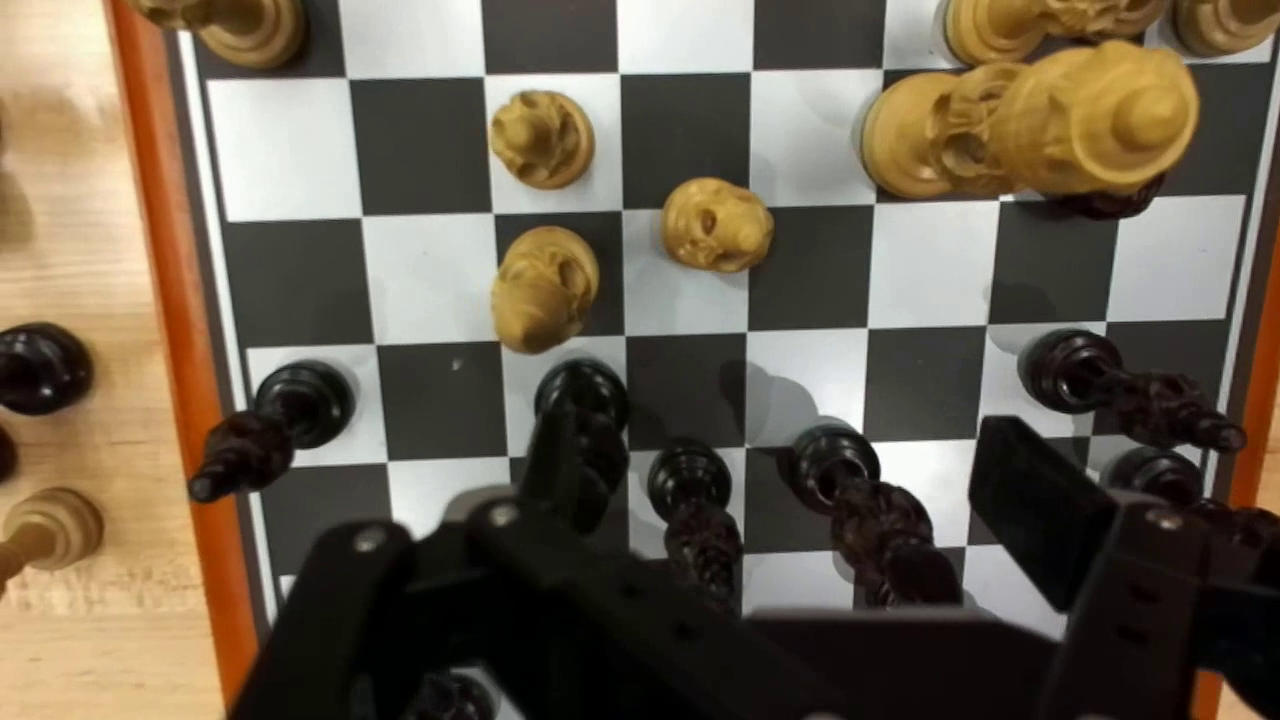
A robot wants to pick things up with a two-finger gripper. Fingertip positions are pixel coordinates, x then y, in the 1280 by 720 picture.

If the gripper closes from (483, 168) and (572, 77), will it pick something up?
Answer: Yes

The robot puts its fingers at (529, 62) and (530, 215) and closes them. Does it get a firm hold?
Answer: Yes

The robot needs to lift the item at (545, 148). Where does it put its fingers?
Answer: [[464, 131], [618, 147]]

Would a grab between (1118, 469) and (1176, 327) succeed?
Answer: Yes

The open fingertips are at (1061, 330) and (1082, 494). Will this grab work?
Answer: No

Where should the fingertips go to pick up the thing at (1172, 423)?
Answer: [[1108, 481], [1167, 309]]

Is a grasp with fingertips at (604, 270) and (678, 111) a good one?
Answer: No

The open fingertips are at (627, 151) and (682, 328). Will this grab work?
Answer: No

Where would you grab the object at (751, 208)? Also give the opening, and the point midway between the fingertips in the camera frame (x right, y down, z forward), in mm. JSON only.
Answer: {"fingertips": [[691, 305], [759, 147]], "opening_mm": 44, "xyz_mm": [22, -34, 189]}

